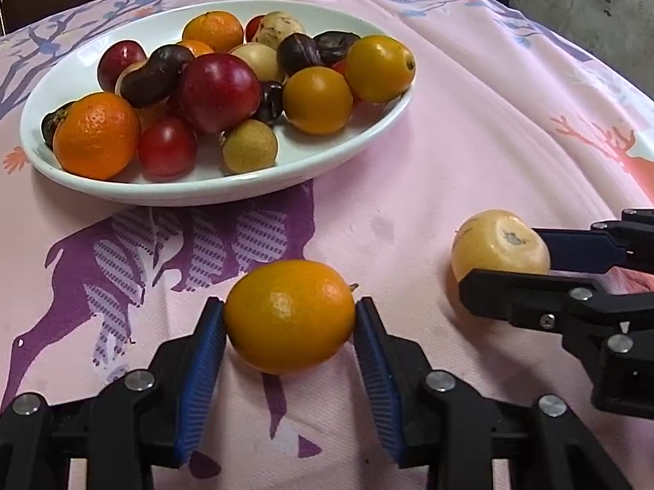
1. What's the grasp width for the yellow fruit located at [288, 314]?
1.5 inches.
2. Can you see whether the yellow fruit located at [288, 314] or the white plate located at [69, 74] is farther from the camera?
The white plate.
3. Determine the distance from the red apple-like fruit located at [218, 88] to the yellow fruit located at [288, 314].
4.2 inches.
4. What's the range from the camera to the red apple-like fruit located at [218, 88]?
6.4 inches.
